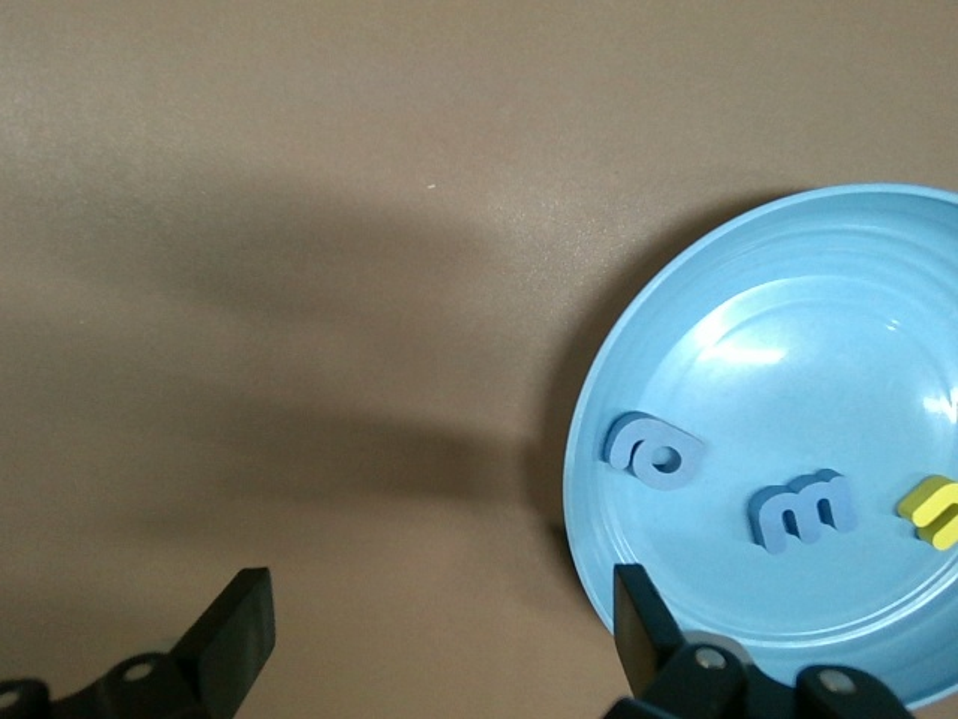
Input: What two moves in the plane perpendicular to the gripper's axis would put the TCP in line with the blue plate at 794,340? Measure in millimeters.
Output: 125 millimetres to the right, then 62 millimetres up
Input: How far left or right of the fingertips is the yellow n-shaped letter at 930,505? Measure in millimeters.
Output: 181 millimetres to the right
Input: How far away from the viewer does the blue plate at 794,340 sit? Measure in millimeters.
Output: Approximately 210 millimetres
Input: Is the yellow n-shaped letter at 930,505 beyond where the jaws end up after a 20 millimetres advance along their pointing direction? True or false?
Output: True
